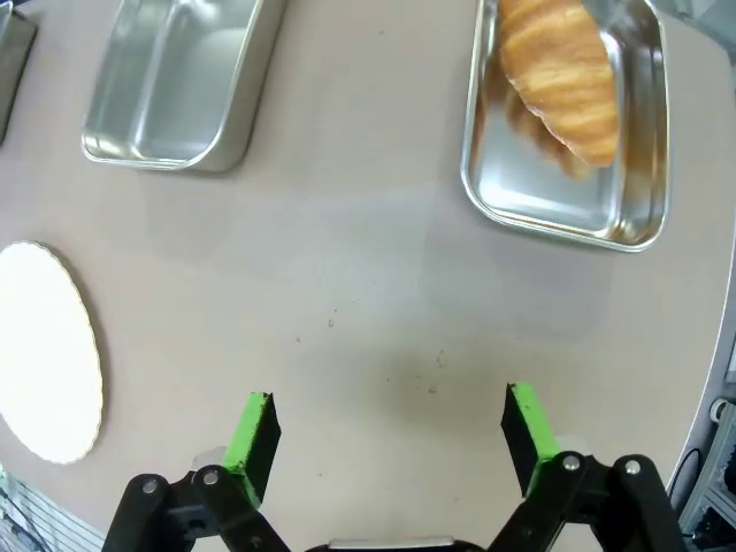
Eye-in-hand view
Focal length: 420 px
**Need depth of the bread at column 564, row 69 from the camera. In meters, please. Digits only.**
0.19

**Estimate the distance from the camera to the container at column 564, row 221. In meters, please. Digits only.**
0.25

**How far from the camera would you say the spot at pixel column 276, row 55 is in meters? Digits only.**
0.27

